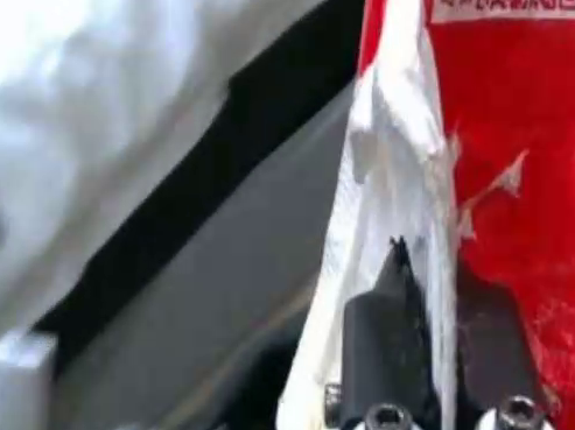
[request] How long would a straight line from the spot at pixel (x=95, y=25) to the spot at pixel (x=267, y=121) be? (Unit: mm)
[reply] About 338 mm.
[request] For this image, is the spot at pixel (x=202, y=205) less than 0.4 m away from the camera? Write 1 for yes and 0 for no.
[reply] 0
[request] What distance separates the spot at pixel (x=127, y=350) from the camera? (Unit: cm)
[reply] About 91.4 cm.
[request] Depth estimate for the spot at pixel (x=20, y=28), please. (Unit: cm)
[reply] About 71.7 cm.
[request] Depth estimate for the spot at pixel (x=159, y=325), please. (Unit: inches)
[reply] About 36.9 in.
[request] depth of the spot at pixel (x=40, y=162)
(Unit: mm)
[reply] About 714 mm.
